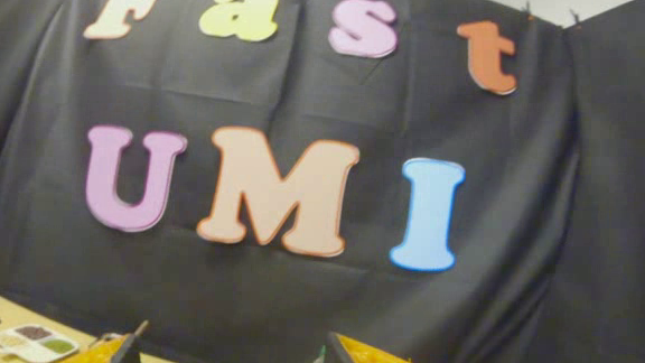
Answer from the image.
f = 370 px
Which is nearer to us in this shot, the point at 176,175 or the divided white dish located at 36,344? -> The divided white dish located at 36,344
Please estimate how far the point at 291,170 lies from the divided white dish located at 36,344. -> 781 mm
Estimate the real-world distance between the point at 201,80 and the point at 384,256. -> 743 mm
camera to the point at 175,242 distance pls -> 892 mm
